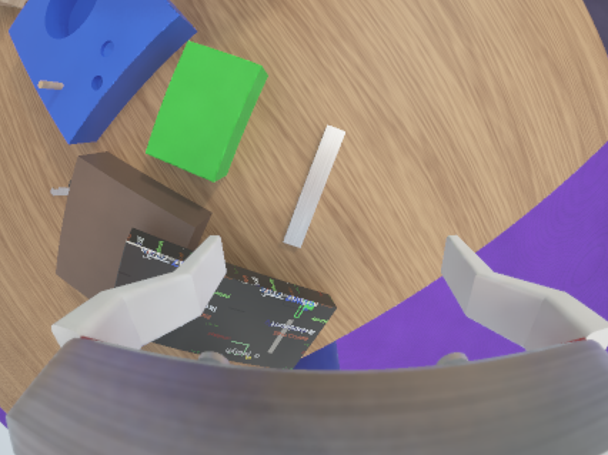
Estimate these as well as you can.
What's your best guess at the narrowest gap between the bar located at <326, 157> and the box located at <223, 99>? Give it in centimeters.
4.4 centimeters

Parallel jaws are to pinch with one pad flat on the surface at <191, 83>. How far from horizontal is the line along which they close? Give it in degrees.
90°

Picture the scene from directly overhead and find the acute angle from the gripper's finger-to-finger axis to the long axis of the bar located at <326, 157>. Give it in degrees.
68°

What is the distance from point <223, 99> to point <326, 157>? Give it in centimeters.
6.8 centimeters

